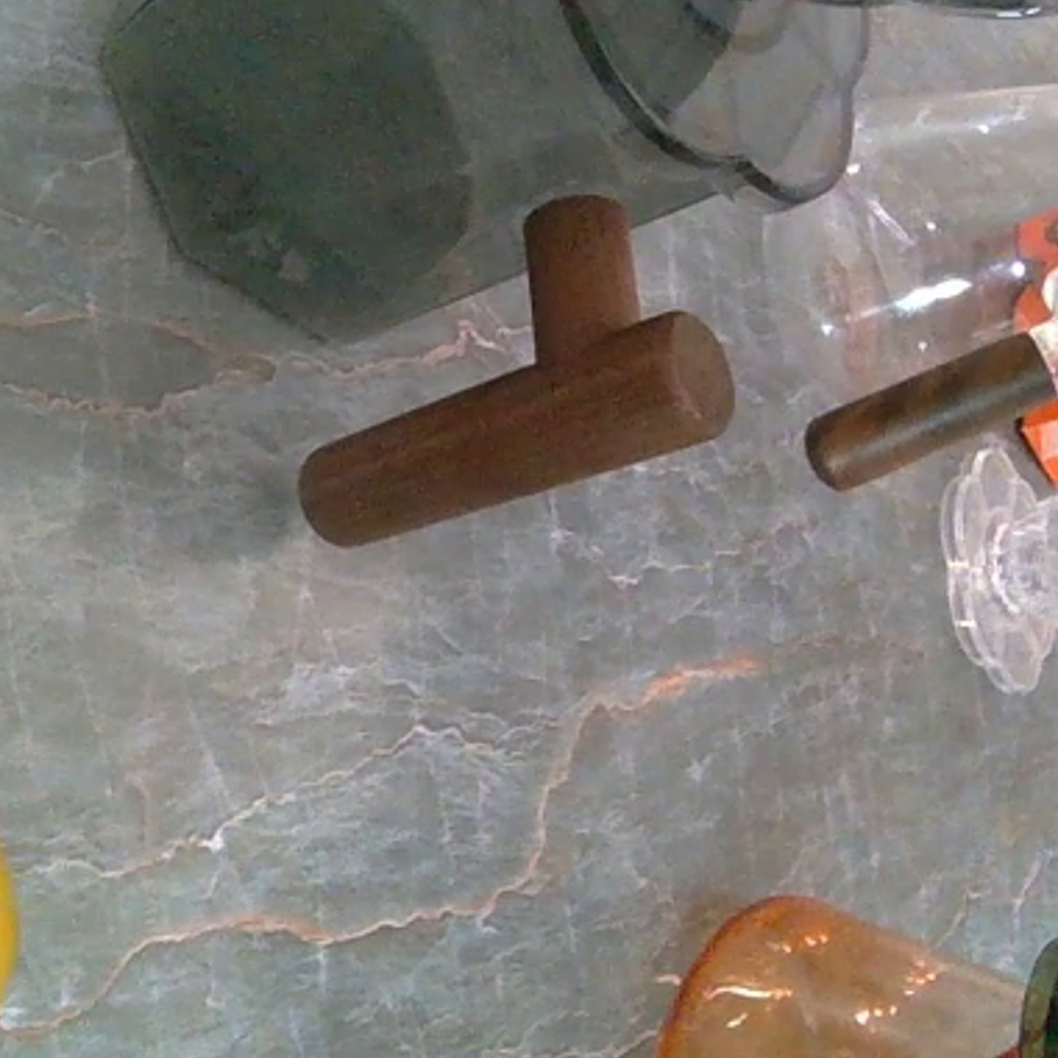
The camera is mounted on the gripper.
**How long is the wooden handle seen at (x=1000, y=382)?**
6.4 centimeters

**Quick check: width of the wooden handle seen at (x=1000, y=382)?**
2.0 centimeters

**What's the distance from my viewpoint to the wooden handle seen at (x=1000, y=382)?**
28.2 centimeters

